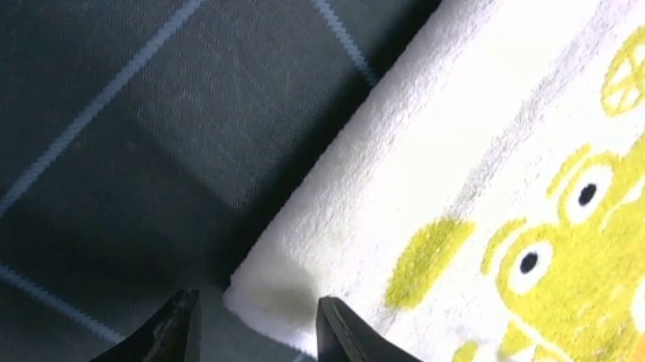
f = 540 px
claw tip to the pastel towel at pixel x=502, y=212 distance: 9.9 centimetres.
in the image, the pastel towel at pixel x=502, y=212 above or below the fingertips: Above.
